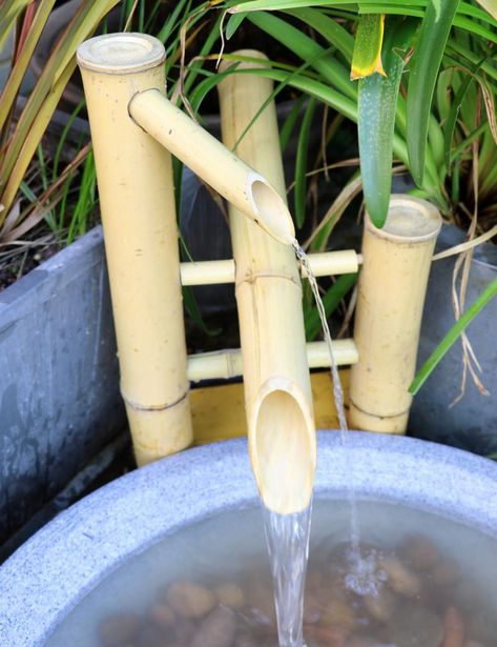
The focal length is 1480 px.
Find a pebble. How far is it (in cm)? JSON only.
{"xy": [190, 599], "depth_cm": 143.5}
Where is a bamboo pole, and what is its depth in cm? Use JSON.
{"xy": [269, 312], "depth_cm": 129.4}
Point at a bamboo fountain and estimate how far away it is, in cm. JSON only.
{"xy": [254, 269], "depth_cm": 134.8}
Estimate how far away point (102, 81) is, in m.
1.283
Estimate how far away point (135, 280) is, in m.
1.402
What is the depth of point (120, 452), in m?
1.706
